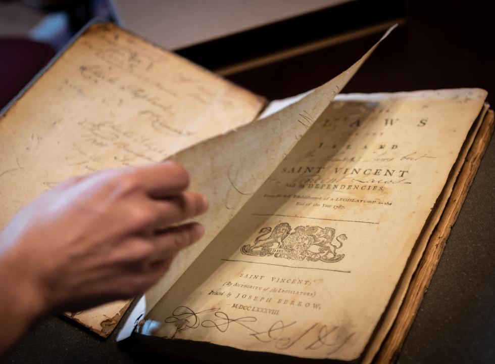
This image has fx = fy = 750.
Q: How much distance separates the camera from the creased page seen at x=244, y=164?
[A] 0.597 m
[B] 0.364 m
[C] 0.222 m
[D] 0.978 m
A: A
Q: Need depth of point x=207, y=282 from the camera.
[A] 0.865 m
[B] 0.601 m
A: B
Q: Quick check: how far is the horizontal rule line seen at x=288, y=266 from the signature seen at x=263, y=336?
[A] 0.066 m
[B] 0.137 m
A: A
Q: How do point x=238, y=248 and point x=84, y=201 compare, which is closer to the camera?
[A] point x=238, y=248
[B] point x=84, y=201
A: B
